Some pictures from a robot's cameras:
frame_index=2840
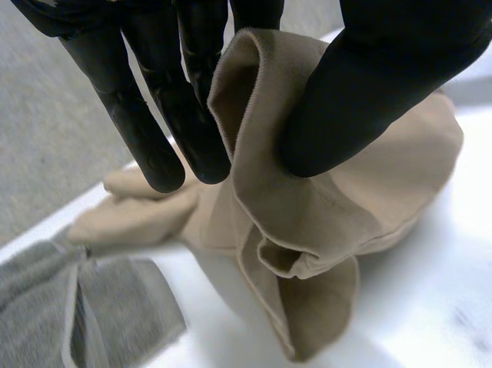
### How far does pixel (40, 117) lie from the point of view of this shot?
About 23.0 inches from the camera.

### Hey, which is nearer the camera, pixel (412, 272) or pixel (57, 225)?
The nearer one is pixel (412, 272).

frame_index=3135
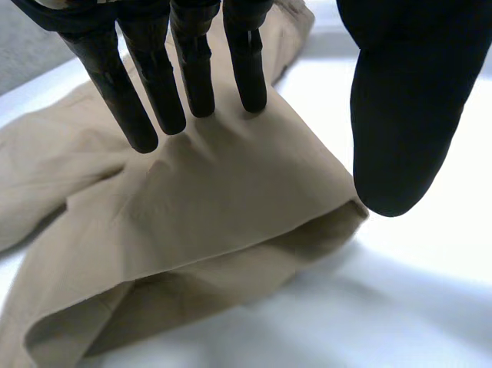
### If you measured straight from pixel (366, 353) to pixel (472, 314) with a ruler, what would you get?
roughly 2.4 inches

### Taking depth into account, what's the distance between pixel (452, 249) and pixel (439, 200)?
roughly 1.5 inches

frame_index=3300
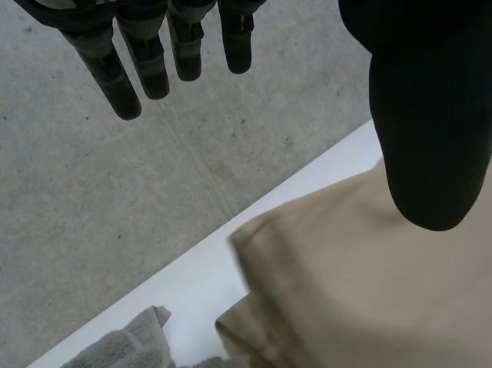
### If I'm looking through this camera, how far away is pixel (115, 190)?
Somewhere near 22.4 inches.

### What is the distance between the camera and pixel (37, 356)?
Roughly 20.5 inches from the viewpoint.

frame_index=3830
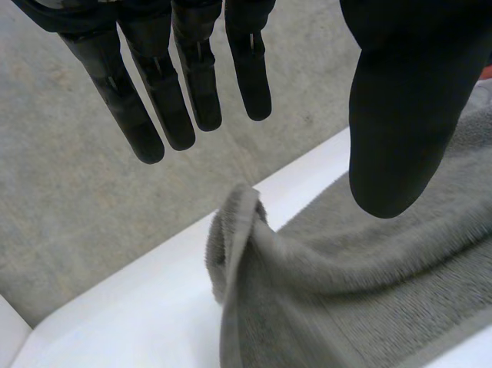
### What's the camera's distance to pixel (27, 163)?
23.3 inches or so.

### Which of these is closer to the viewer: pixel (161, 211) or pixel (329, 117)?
Pixel (161, 211) is the nearer one.

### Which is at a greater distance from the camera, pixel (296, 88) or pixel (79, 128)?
Pixel (296, 88), by depth.

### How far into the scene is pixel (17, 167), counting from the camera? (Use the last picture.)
I'd say 23.1 inches.

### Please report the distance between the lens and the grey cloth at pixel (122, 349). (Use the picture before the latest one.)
Roughly 11.6 inches.

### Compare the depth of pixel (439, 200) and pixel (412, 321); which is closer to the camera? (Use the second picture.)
Looks like pixel (412, 321).

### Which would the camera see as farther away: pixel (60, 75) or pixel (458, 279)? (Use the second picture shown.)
That's pixel (60, 75).

